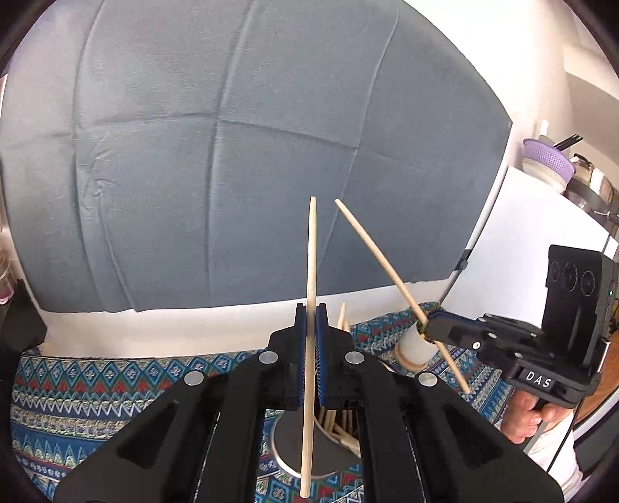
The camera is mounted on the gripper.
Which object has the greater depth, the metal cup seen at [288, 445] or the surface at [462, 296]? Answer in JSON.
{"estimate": "surface at [462, 296]"}
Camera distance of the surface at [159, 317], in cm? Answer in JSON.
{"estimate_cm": 35.0}
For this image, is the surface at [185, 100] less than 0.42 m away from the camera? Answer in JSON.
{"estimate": true}
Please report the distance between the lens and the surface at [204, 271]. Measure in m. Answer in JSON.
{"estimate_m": 0.344}
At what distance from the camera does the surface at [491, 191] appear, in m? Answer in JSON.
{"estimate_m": 0.602}
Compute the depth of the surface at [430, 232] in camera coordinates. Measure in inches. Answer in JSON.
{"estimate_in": 21.5}
